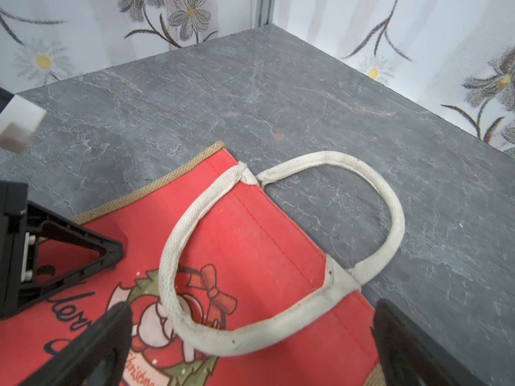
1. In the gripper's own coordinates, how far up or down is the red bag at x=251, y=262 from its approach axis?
2.9 inches down
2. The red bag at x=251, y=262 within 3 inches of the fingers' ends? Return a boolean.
False
